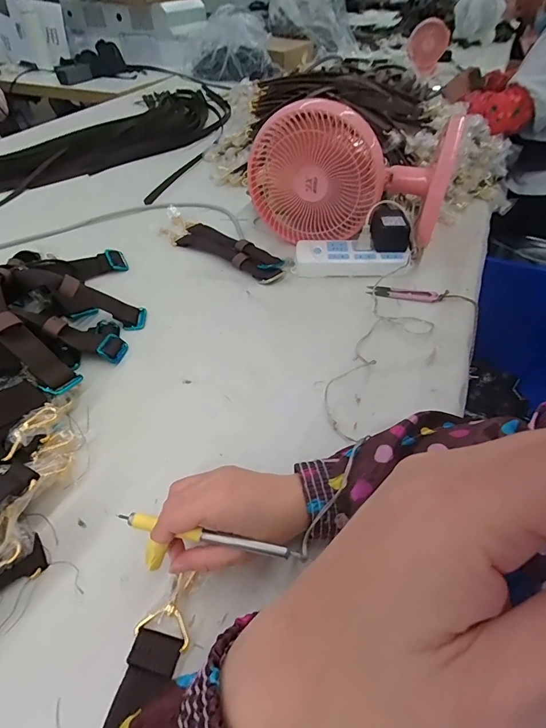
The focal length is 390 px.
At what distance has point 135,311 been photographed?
56.3 cm

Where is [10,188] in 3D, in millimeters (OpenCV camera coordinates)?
(-593, -397, 876)

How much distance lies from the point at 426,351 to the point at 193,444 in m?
0.31

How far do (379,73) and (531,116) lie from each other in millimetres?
460

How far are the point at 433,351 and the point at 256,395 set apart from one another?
0.23 m

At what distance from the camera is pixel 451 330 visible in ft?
1.74

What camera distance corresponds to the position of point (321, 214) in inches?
25.81

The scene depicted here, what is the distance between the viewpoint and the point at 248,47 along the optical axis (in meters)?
1.64

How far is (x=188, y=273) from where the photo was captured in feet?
2.13

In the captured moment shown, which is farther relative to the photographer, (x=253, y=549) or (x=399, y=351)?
(x=399, y=351)

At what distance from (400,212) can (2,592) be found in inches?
26.90

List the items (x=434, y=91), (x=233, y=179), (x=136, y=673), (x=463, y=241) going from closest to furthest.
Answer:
1. (x=136, y=673)
2. (x=463, y=241)
3. (x=233, y=179)
4. (x=434, y=91)

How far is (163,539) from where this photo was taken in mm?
278

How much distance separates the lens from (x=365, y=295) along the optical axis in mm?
593

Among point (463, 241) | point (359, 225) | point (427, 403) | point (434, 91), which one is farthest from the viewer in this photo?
point (434, 91)

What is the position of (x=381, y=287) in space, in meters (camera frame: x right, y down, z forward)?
(0.167, -0.119, 0.597)

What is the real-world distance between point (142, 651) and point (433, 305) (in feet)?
1.70

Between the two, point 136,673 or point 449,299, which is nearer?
point 136,673

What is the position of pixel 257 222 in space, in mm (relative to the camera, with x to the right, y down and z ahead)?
(-31, -276, 759)

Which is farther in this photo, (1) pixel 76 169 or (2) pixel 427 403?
(1) pixel 76 169

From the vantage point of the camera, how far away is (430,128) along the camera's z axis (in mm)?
764

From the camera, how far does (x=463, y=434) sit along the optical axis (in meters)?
0.34

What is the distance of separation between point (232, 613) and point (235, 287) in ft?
1.46
